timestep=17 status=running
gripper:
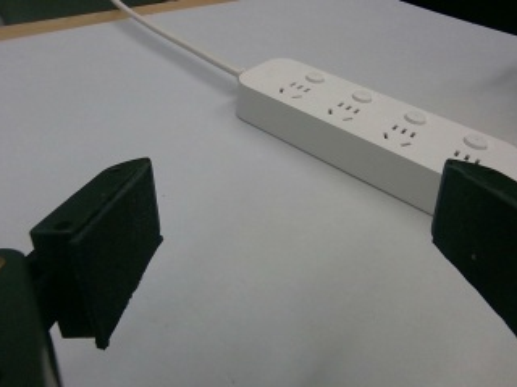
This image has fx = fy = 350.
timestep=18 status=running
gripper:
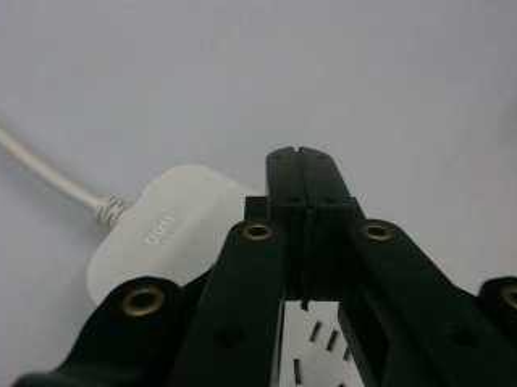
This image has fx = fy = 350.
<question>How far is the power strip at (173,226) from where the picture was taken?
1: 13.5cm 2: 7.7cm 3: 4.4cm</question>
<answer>1</answer>
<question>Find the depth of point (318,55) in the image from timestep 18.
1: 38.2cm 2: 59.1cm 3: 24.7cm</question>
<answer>3</answer>
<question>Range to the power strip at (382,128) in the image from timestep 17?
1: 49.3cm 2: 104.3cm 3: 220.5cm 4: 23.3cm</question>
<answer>4</answer>
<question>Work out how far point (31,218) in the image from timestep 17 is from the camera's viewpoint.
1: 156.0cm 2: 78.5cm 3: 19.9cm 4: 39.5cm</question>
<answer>3</answer>
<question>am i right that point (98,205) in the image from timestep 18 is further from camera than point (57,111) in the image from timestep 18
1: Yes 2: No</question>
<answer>2</answer>
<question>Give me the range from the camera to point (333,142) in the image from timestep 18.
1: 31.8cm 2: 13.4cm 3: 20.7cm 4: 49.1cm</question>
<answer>3</answer>
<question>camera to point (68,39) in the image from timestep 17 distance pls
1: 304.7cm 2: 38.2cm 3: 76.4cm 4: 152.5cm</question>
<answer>2</answer>
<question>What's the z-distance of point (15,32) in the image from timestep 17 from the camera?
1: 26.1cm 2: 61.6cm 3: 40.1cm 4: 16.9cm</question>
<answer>3</answer>
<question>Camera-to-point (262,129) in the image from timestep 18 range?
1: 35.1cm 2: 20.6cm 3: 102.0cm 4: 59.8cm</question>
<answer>2</answer>
